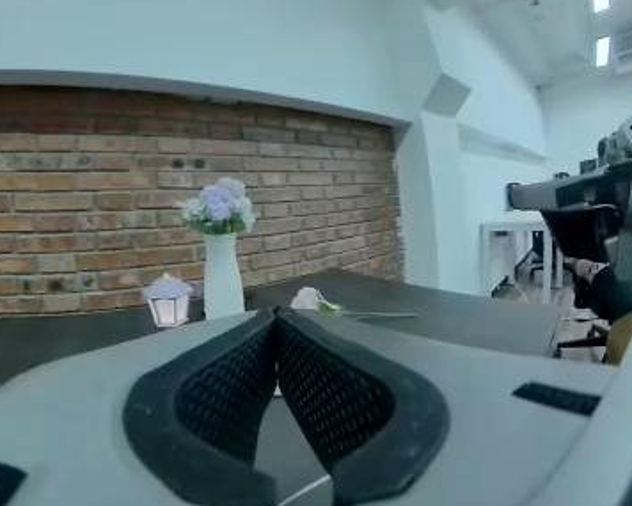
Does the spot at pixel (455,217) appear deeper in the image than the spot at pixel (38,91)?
Yes.
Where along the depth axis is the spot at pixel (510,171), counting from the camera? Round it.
Around 2.79 m.
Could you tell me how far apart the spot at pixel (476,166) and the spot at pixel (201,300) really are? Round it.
Around 2.35 m.
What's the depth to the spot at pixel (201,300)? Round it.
Around 0.80 m.
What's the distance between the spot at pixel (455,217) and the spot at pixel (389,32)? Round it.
Around 1.07 m.
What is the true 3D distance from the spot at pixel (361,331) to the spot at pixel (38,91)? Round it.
Around 0.97 m.
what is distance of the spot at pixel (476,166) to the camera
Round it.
Around 2.12 m.
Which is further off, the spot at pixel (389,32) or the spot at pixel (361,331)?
The spot at pixel (389,32).
